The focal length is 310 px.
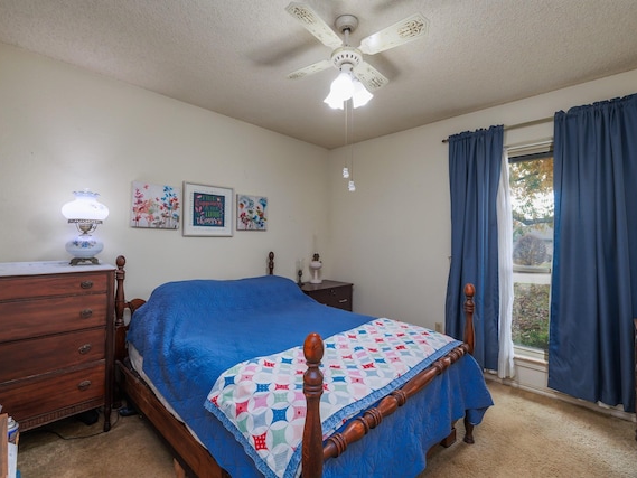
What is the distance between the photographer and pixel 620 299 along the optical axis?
2.21 m

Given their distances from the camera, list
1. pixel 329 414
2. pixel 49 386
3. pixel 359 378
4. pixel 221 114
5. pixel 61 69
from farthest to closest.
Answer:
pixel 221 114
pixel 61 69
pixel 49 386
pixel 359 378
pixel 329 414

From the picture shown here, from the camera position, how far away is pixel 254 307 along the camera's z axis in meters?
2.78

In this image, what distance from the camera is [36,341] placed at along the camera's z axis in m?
1.88

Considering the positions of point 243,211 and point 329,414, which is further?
point 243,211

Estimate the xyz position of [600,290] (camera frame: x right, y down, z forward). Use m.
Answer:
(2.11, 0.38, 2.27)

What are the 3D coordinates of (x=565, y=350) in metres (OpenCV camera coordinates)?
(1.99, 0.90, 2.45)

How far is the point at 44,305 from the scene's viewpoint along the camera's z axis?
189cm

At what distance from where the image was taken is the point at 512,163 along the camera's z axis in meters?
2.90

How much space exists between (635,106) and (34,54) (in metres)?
4.29

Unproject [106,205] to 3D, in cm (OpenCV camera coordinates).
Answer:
(-170, -27, 254)

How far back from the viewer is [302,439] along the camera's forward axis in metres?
1.02

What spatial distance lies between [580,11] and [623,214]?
4.65 feet

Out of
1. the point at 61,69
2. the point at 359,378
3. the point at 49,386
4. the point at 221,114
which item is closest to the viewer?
the point at 359,378

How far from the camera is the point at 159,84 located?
2616 millimetres

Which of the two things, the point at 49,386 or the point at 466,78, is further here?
the point at 466,78

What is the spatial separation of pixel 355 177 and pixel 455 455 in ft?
9.92

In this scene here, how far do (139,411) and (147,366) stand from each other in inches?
23.4

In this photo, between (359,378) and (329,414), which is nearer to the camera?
(329,414)

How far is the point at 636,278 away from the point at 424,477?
2.06 meters

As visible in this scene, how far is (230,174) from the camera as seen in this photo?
3276mm

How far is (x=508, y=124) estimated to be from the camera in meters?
2.82

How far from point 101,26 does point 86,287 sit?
1617 millimetres
